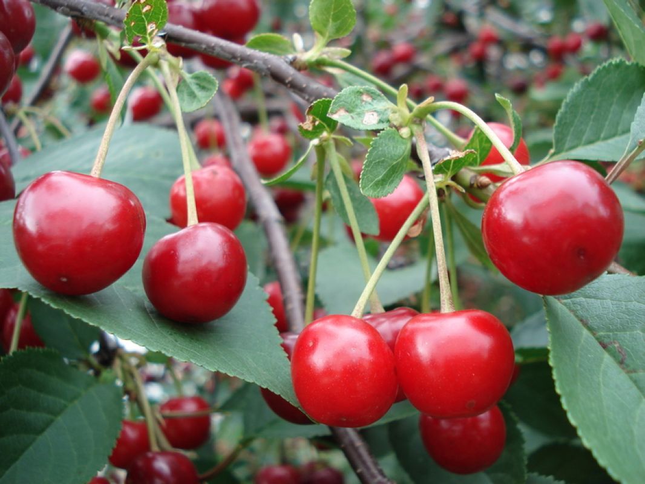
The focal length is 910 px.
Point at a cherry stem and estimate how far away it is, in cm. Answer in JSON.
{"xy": [435, 222], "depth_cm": 14.4}
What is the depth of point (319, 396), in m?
0.139
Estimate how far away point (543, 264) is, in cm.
12.9
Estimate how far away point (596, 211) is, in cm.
12.7
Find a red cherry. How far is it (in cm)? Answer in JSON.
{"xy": [553, 227], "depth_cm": 12.8}
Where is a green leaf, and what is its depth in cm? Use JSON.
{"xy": [385, 164], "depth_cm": 15.2}
